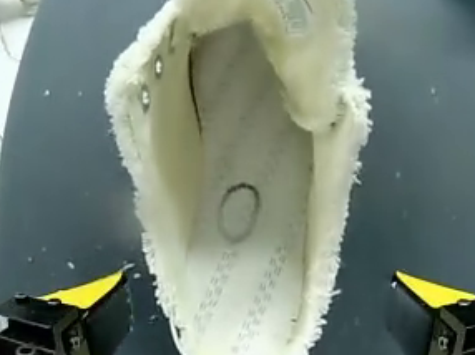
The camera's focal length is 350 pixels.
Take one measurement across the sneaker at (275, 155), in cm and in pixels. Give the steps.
Actual size ~ 8.1 cm
Edges: (131, 178), (366, 141)
Size in pixels = sqrt((366 - 131)**2 + (178 - 141)**2) = 238 px
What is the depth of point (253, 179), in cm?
19.5
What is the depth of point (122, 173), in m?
0.20
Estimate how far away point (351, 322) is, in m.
0.18
